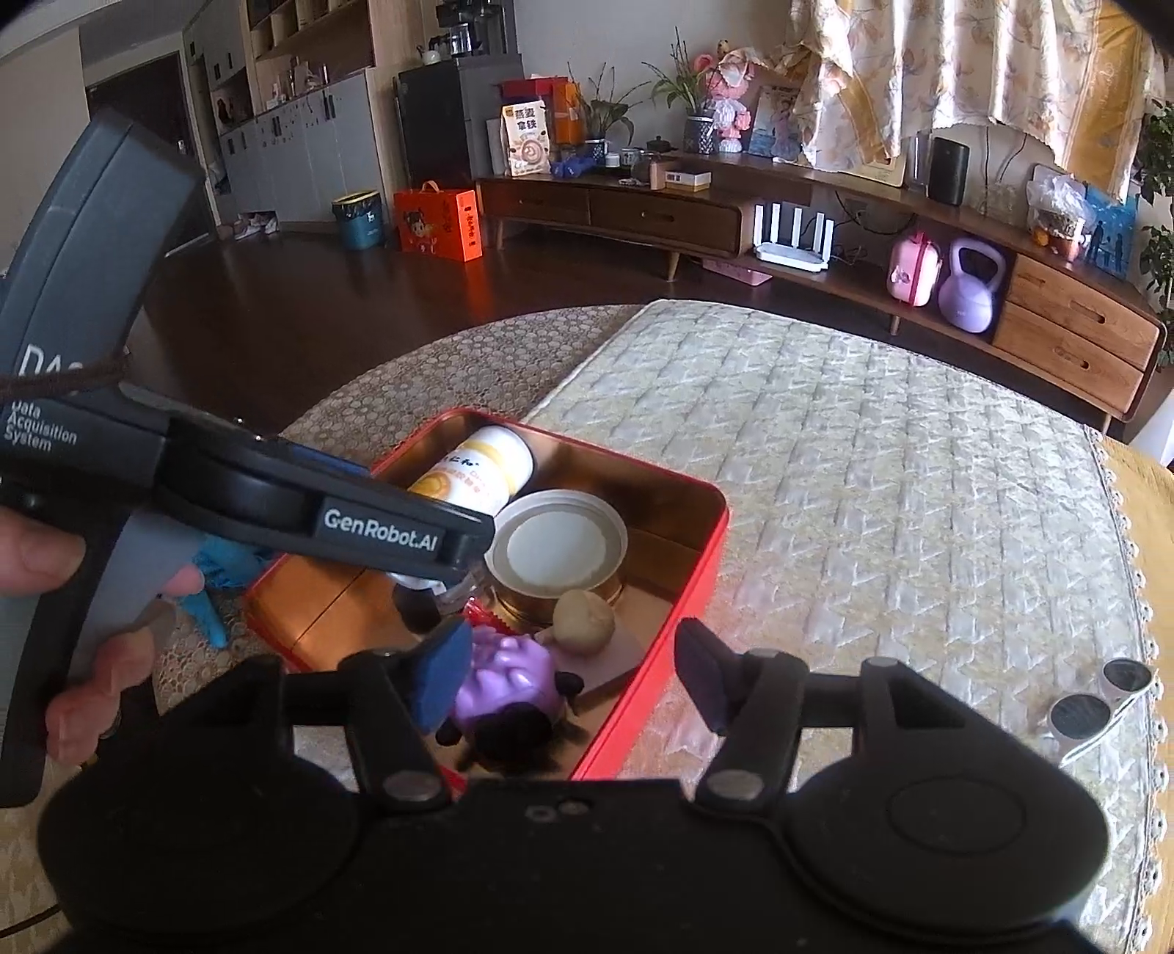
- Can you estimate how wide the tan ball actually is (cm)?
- 3.0 cm
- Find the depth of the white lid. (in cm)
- 28.7 cm
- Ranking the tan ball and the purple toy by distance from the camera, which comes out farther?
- the tan ball
